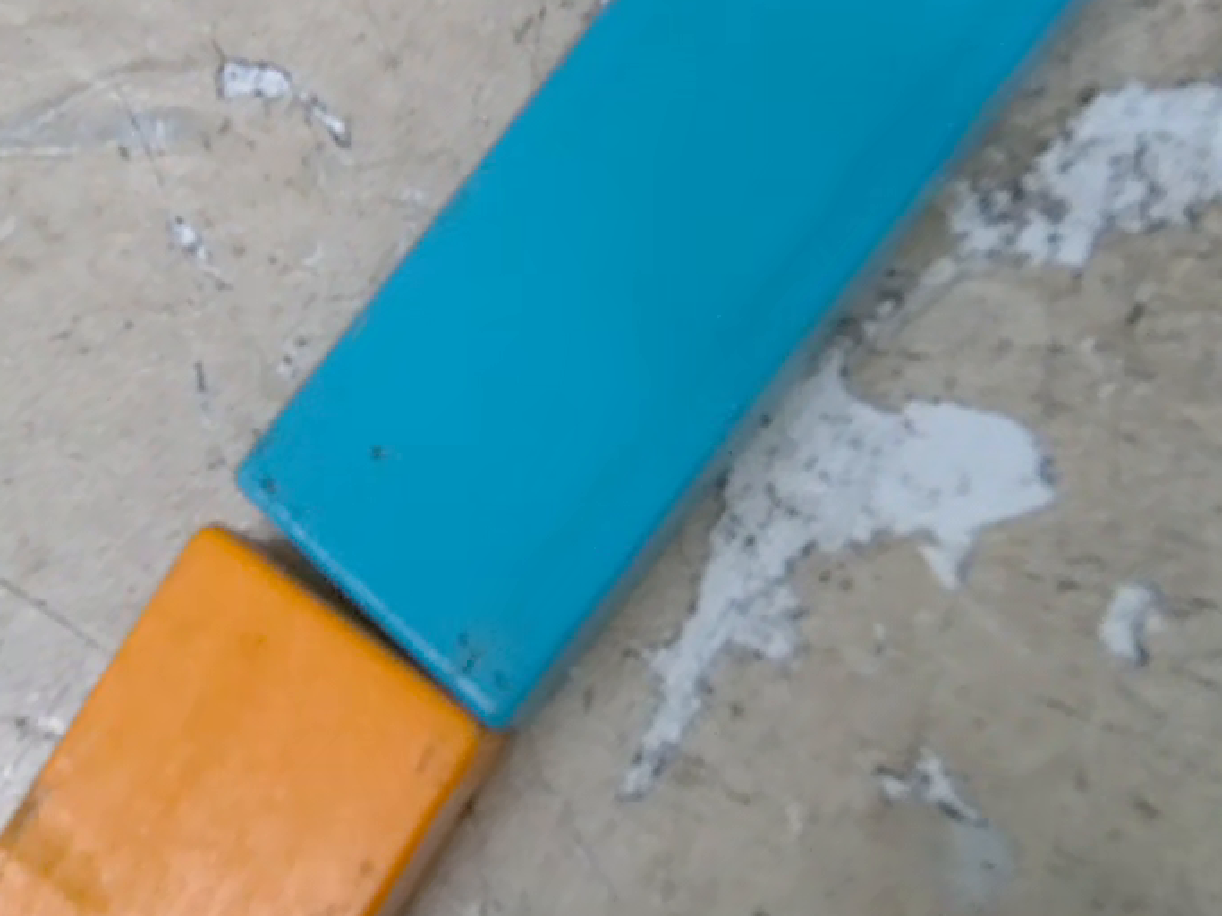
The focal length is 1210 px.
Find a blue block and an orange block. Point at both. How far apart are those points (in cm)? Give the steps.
Blue block: pixel (759, 111), depth ≈ 9.5 cm
Orange block: pixel (258, 775), depth ≈ 9.4 cm
Gap in the image plane ≈ 6.2 cm
Depth gap = 9.5 - 9.4 = 0.1 cm
Straight-line distance = √(gap in the image plane² + depth gap²) = √(6.2² + 0.1²) = 6.2 cm
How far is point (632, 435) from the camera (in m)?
0.093
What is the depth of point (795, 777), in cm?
10.1
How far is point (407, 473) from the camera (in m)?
0.095
